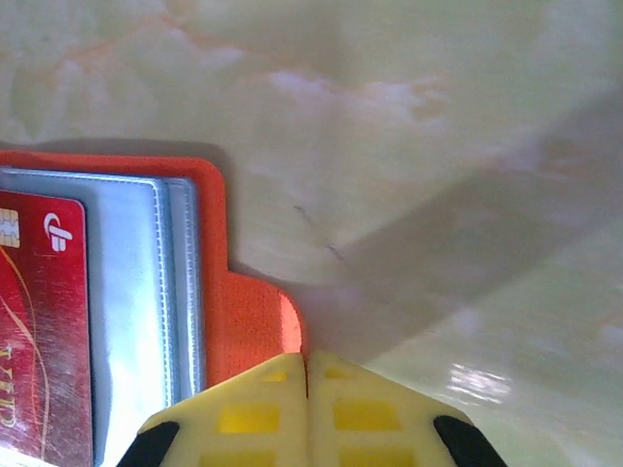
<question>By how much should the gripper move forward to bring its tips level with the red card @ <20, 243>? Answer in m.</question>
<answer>roughly 0.036 m</answer>
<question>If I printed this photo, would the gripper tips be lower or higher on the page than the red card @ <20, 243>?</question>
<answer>lower</answer>
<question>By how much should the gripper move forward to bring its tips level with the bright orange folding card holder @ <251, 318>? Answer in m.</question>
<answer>roughly 0.021 m</answer>
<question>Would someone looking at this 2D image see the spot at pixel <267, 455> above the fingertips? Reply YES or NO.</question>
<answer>NO</answer>
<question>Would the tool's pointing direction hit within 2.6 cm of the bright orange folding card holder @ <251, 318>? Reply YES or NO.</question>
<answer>YES</answer>
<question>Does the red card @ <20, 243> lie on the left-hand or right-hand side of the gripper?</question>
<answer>left</answer>
